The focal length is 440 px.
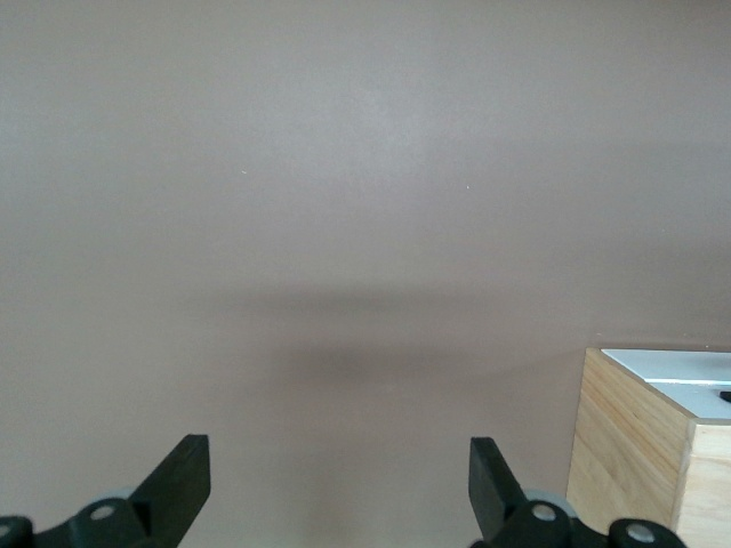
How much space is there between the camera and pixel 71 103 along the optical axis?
1.731ft

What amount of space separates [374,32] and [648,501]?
587 mm

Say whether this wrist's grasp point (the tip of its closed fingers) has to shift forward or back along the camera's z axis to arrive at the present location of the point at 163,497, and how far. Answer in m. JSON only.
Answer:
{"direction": "back", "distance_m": 0.046}

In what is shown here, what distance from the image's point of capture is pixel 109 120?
532mm

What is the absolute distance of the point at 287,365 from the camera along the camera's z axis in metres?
0.59

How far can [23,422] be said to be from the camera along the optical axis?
1.985 feet

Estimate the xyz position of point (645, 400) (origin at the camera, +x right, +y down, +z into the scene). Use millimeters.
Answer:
(287, 126, 455)

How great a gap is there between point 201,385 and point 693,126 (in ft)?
2.32

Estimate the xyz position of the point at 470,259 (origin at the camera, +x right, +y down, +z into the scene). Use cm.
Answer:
(12.9, -2.5, 56.5)

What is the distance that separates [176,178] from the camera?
545mm

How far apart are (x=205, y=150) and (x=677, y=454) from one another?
598 millimetres

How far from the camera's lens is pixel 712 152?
1.772 feet

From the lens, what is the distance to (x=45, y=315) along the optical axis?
57.7 cm

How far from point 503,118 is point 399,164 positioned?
0.14 meters

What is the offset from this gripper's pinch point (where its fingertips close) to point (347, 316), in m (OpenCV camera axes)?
(-0.017, -0.013, 0.414)

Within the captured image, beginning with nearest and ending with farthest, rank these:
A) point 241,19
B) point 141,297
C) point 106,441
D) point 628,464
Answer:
point 628,464 → point 241,19 → point 141,297 → point 106,441

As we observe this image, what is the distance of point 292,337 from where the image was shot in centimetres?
58.3

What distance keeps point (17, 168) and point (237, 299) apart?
1.021ft

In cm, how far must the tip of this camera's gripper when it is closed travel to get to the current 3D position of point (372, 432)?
46.9

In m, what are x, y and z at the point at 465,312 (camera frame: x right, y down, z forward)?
(0.126, 0.043, 0.578)

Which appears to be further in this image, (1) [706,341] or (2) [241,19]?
(1) [706,341]

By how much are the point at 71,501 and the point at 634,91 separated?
928mm

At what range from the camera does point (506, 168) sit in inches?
21.40

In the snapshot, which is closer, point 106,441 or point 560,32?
point 560,32

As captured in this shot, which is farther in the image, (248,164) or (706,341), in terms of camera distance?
(706,341)

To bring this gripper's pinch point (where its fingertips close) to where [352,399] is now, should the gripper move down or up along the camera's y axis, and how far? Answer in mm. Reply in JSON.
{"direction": "down", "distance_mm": 100}

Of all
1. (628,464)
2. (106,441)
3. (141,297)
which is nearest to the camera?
(628,464)
